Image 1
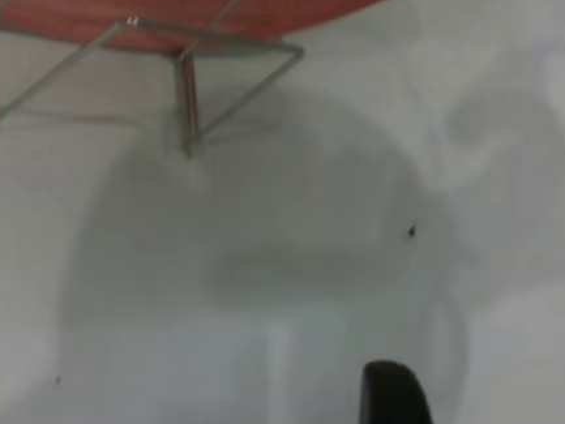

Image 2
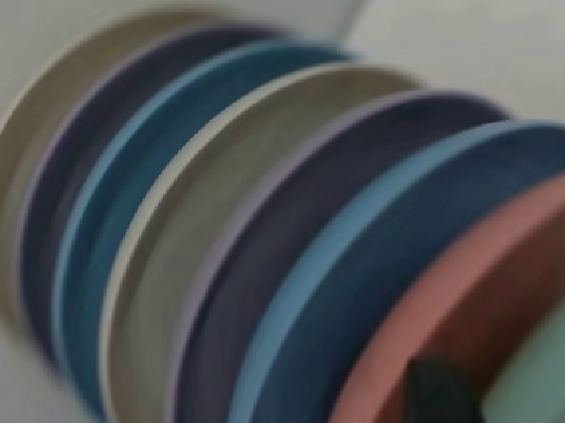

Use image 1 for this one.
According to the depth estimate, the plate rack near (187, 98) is 33 cm from the camera.
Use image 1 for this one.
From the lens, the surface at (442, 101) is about 42 cm away.
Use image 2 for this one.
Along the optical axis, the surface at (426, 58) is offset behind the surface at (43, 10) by 7 cm.
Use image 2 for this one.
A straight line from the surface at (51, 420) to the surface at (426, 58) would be 30 cm long.
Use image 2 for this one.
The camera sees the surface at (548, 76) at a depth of 43 cm.
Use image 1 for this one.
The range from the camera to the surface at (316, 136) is 37 cm.
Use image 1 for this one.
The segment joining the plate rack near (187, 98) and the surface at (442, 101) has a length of 15 cm.
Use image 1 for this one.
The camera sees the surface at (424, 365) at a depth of 38 cm.
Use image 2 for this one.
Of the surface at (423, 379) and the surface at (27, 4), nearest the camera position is the surface at (423, 379).
